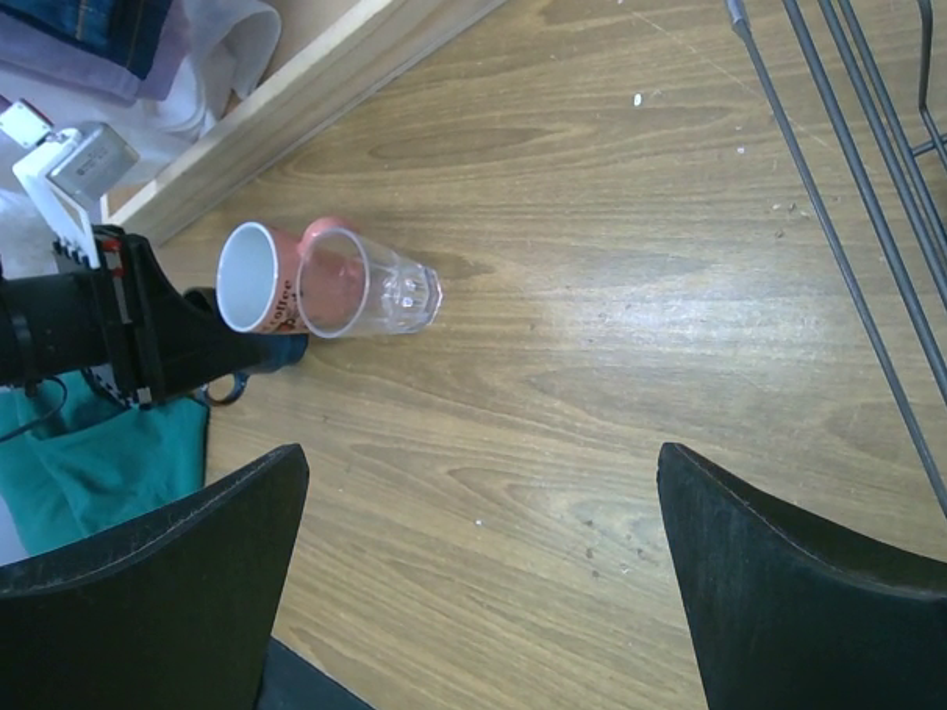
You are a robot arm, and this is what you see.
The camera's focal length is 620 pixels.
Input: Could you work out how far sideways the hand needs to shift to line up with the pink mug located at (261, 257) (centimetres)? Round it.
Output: left by 15cm
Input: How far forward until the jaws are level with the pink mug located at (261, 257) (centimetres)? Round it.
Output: 24cm
